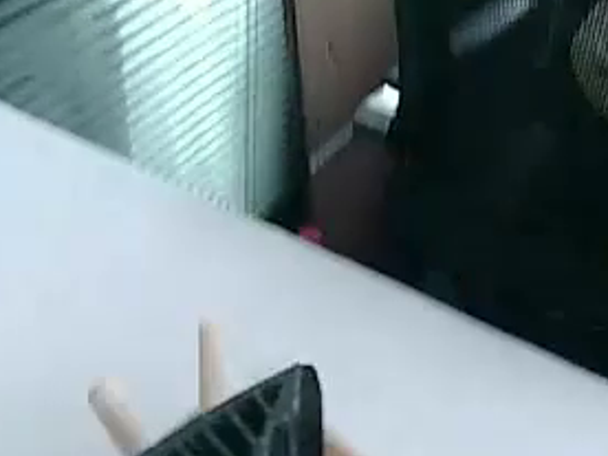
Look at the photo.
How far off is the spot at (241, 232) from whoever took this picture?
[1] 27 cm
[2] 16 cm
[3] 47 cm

3

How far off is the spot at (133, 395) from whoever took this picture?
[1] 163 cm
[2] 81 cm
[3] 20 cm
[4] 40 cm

4

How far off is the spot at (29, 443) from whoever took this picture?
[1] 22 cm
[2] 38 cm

2

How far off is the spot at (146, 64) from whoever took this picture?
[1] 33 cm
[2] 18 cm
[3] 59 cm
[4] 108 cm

4

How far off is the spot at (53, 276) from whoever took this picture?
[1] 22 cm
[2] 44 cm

2

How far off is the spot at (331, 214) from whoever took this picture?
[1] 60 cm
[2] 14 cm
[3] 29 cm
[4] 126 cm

4

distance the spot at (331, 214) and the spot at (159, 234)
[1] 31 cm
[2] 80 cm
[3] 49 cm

2

